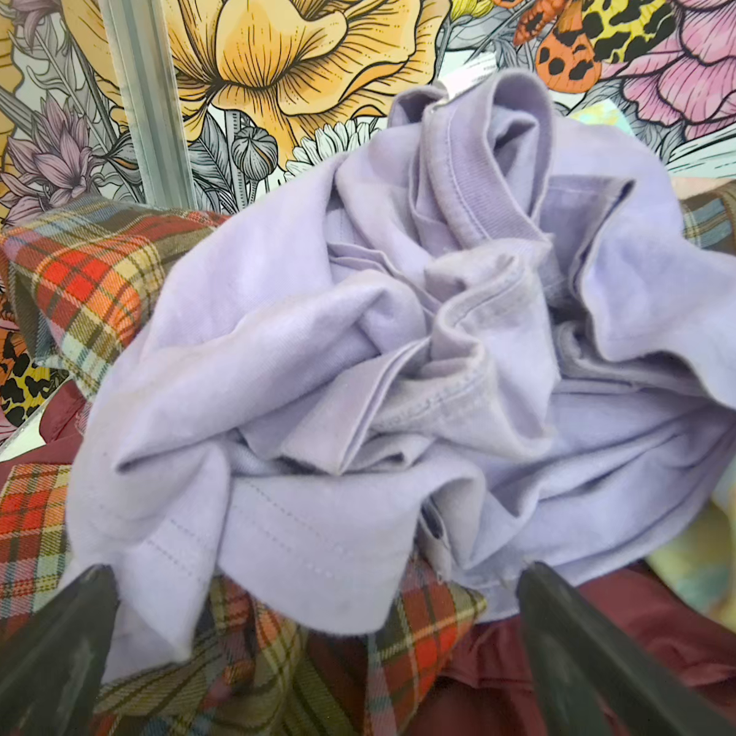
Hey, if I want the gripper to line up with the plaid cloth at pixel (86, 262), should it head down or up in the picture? Up.
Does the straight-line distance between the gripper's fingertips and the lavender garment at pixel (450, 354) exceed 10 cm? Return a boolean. False
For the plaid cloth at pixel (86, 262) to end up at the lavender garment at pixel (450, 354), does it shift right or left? Right.
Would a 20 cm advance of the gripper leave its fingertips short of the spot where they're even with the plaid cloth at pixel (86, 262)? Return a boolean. False
